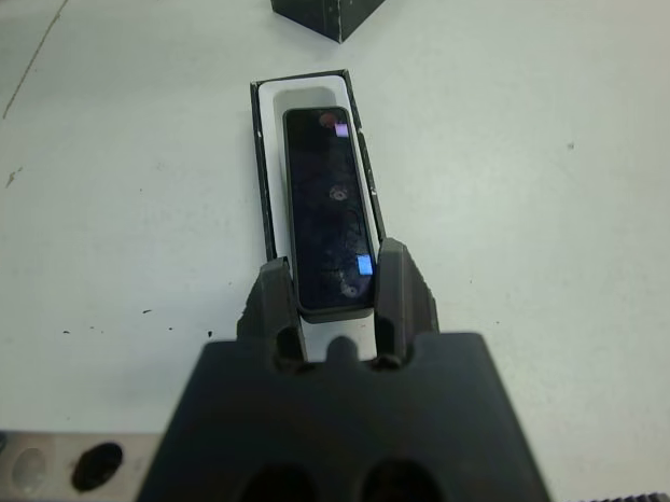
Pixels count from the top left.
- What's the depth of the small bluish screen at pixel <364, 265> in this frame in cm? Just the number.
= 10.8
- Distance of pixel <535, 96> from the lens in cm? Just the number.
= 17.6
- Which sits further from the lens, pixel <392, 204> or pixel <618, 37>?
= pixel <618, 37>
- How much distance separates the camera from pixel <333, 86> in cm? Just the number.
= 15.5
